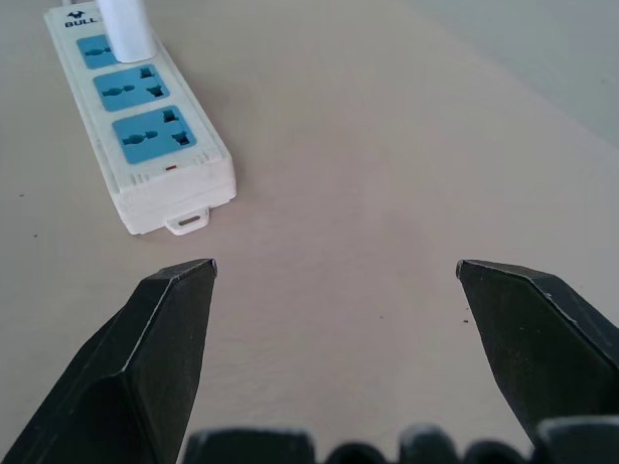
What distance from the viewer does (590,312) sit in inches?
2.65

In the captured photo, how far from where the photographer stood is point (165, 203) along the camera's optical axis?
0.622 ft

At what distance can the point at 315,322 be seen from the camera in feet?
0.59

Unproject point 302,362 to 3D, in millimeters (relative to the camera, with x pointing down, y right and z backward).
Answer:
(55, -3, -167)

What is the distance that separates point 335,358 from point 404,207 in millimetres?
97

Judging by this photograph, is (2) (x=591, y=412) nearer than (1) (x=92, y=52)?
Yes

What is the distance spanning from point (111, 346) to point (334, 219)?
161mm

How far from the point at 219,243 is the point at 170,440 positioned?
0.14 metres

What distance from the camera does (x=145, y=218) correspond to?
0.621 feet

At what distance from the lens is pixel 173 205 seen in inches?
7.57

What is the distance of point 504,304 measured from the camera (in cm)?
8.3

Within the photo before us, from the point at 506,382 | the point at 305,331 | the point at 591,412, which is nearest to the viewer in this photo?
the point at 591,412

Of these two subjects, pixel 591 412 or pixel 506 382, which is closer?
pixel 591 412

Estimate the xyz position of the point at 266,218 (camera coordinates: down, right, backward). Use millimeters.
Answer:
(-7, -23, -213)

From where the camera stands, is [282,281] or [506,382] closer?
[506,382]

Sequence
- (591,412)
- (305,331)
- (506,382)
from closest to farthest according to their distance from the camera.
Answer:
(591,412) → (506,382) → (305,331)

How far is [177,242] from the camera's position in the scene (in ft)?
0.67

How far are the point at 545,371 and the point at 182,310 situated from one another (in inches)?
2.67

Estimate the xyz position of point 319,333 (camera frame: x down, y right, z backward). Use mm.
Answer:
(45, 4, -176)

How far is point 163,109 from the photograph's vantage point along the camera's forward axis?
0.20 m

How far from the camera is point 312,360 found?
0.17 metres

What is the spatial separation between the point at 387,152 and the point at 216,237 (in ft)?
0.39

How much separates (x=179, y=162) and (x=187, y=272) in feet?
0.37
